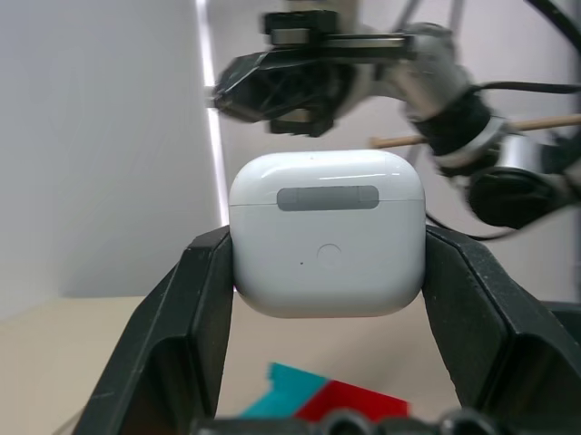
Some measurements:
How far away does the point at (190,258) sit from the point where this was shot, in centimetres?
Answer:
7.9
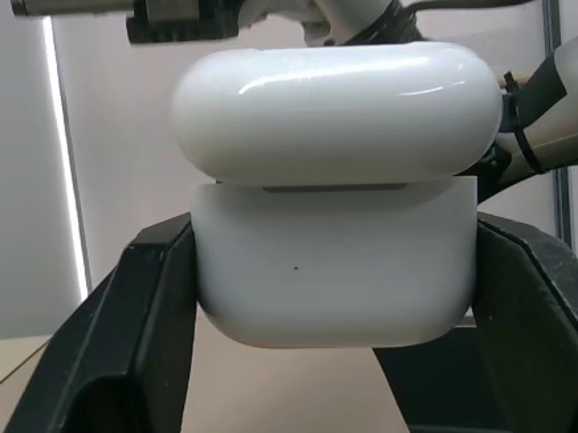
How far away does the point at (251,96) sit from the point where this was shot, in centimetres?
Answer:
7.5
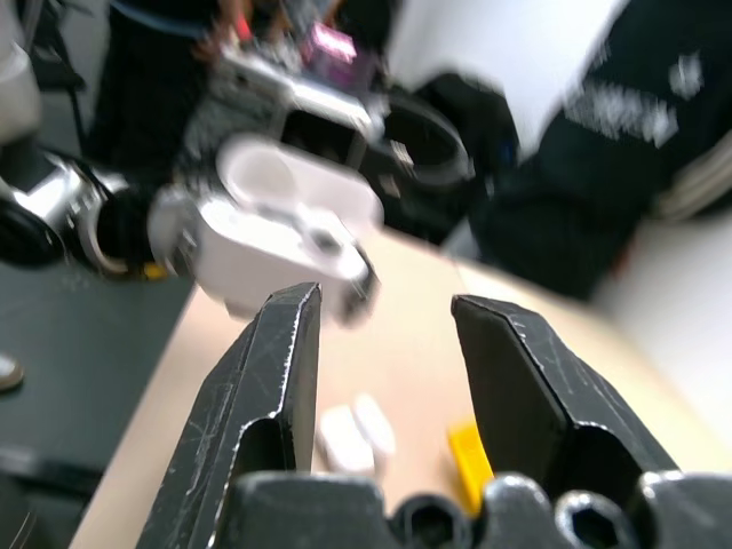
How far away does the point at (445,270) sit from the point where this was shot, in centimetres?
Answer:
79.6
